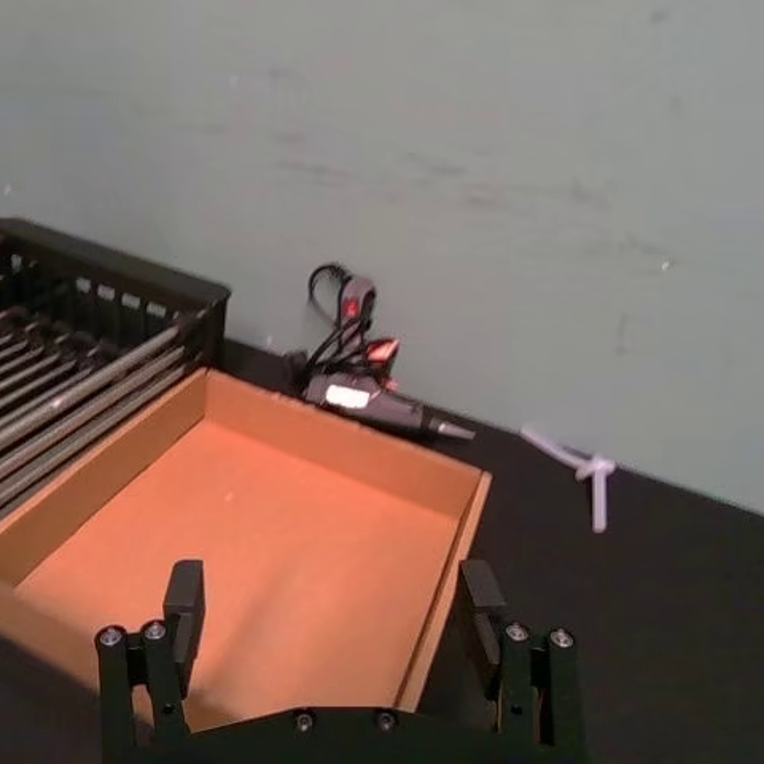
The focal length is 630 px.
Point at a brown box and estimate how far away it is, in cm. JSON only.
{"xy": [328, 529], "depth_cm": 36.7}
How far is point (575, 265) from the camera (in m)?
0.406
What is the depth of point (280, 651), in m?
0.294
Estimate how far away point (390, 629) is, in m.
0.313
